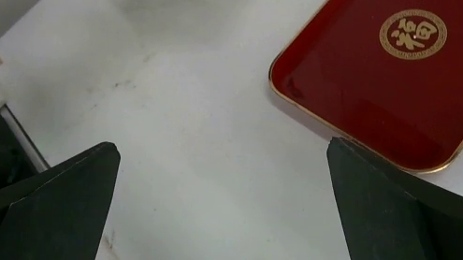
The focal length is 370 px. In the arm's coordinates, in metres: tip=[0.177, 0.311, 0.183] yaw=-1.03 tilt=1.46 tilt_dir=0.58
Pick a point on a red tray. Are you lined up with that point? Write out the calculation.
Red tray: at (408, 55)
Going straight down, the gripper lands at: (302, 236)
Offset right in the image ~ 0.111 m
Offset up in the image ~ 0.140 m
Image right, in the arm's axes = (cos(yaw), sin(yaw)) = (cos(-1.03), sin(-1.03)) = (0.515, -0.857)
Image up, in the arm's axes = (-sin(yaw), cos(yaw)) = (0.857, 0.515)
Move = offset right * image right + offset up * image up = 0.111 * (0.515, -0.857) + 0.140 * (0.857, 0.515) = (0.177, -0.023) m
New position = tip + move = (0.177, 0.311) + (0.177, -0.023) = (0.354, 0.288) m
Distance to move = sqrt(0.177**2 + (-0.023)**2) = 0.178 m
Lined up (within 0.02 m)? 0.178 >= 0.02, so no
